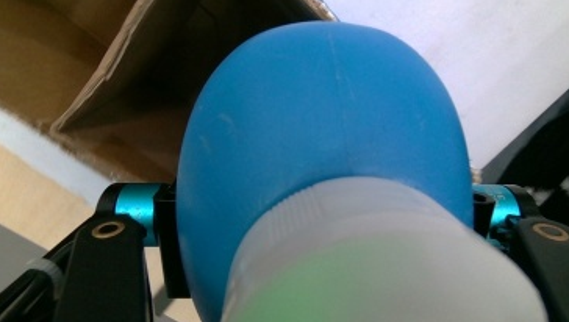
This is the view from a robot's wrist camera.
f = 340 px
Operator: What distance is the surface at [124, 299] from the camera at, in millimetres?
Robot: 64 mm
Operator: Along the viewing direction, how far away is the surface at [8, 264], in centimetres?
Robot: 31.4 cm
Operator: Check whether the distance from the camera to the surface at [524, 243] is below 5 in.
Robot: yes
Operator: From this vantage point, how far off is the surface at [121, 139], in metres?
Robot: 0.148 m
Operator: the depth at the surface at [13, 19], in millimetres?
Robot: 173 mm
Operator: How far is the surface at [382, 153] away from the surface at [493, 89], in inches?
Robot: 11.4 in
